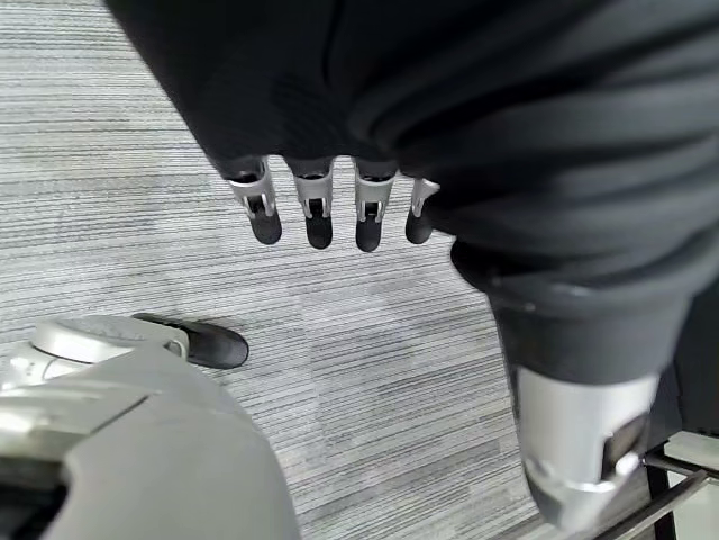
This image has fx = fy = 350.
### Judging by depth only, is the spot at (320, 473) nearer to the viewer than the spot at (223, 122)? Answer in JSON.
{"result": false}

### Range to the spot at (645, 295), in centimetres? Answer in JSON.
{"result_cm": 5.5}

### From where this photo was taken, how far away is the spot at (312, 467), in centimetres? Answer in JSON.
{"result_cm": 61.5}

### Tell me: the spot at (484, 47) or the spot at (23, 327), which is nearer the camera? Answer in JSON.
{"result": "spot at (484, 47)"}

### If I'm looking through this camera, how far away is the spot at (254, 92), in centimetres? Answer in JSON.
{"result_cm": 6.6}

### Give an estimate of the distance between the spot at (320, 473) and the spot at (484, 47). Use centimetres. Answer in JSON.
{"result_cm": 68.1}

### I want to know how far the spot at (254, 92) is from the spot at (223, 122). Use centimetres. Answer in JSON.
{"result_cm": 1.5}

